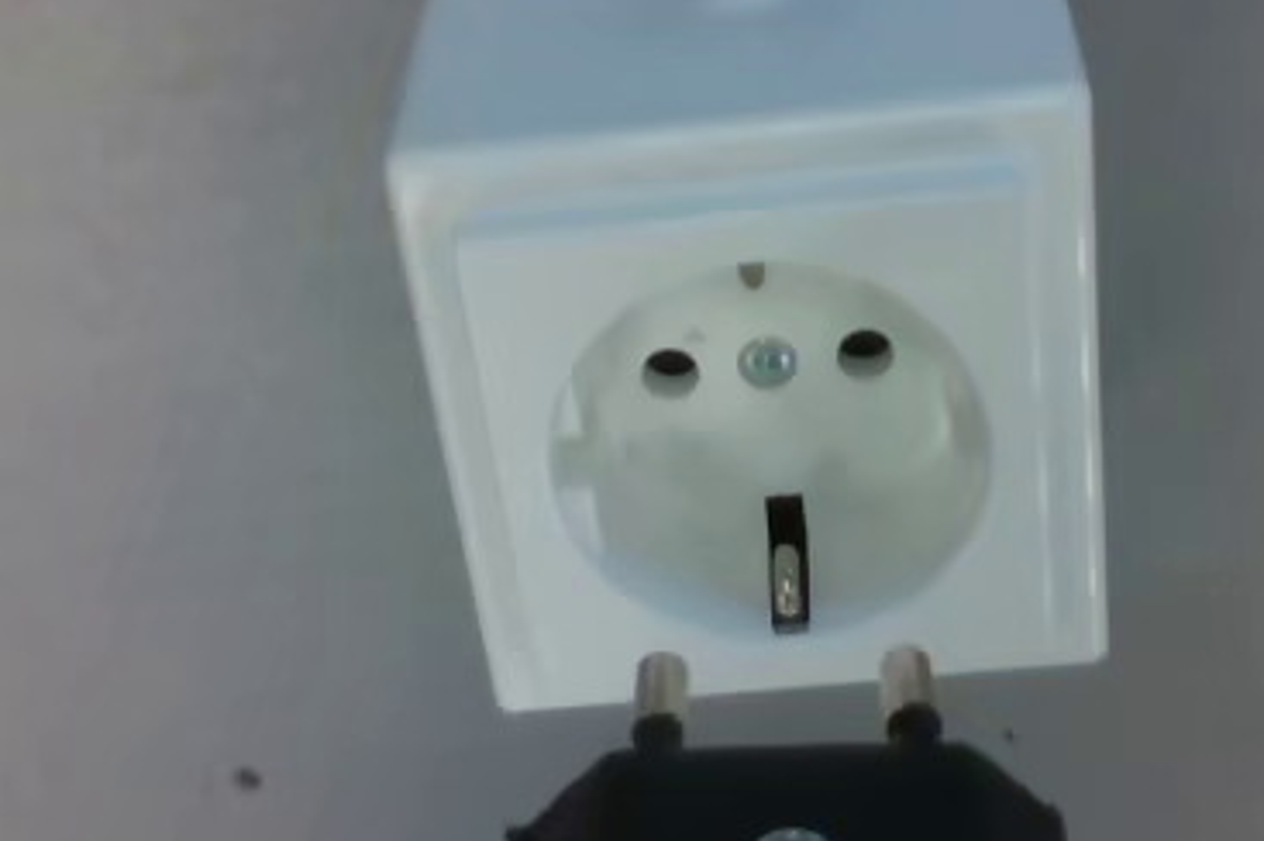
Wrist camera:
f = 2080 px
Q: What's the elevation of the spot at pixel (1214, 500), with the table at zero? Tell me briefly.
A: Its height is 0.0 centimeters.
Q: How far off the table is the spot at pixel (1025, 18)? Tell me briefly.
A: Its height is 2.9 centimeters.
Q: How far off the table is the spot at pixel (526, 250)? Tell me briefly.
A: Its height is 5.0 centimeters.
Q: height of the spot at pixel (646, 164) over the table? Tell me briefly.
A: Its height is 4.7 centimeters.
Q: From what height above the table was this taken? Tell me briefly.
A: The camera is at 21.0 centimeters.
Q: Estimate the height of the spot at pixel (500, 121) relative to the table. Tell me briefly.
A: It's 4.0 centimeters up.
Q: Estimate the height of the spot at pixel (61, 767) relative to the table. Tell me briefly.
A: Its height is 0.0 centimeters.
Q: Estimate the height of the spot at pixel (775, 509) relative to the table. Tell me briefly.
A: It's 3.6 centimeters up.
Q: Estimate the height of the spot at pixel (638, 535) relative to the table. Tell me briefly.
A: It's 4.4 centimeters up.
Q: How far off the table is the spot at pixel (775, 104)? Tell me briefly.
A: Its height is 4.3 centimeters.
